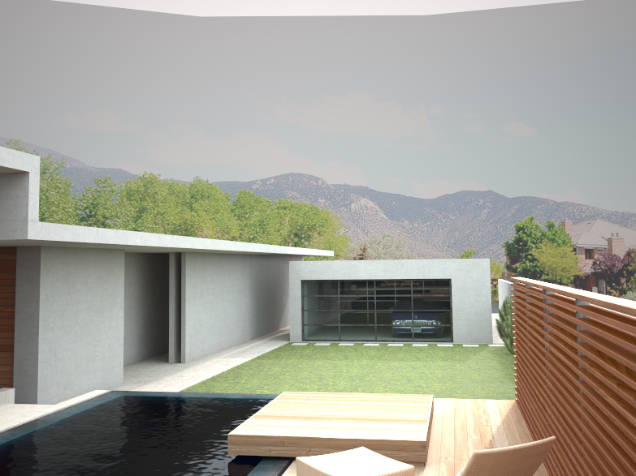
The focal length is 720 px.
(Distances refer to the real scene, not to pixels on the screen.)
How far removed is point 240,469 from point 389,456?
1.45 meters

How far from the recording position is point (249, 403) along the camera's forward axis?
1041cm

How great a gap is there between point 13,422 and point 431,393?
26.5 feet

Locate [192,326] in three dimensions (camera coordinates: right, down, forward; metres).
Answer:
(-3.47, 2.44, 20.01)

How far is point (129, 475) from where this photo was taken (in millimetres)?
6899

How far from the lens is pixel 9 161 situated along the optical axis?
30.4 ft

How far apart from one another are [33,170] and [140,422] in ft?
12.2

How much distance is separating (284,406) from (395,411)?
53.3 inches

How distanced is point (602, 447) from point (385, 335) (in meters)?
20.4

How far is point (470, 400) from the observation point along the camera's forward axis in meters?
10.4

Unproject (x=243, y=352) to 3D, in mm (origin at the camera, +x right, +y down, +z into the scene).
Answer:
(-2263, 3454, 21926)

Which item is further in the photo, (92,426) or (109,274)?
(109,274)

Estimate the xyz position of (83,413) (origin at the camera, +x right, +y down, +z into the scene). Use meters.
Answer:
(-3.16, 2.37, 9.79)

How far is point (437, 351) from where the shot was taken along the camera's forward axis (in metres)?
21.8

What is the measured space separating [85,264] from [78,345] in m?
1.56

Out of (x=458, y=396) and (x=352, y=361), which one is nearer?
(x=458, y=396)

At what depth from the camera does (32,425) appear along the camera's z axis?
9126 millimetres

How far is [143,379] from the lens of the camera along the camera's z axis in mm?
16550

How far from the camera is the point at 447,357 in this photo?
66.9ft

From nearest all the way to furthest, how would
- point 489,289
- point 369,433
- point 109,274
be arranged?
point 369,433, point 109,274, point 489,289

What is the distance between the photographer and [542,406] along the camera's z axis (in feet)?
23.6

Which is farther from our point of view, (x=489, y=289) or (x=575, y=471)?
(x=489, y=289)

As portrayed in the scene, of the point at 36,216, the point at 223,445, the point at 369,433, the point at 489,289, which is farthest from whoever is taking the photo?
the point at 489,289
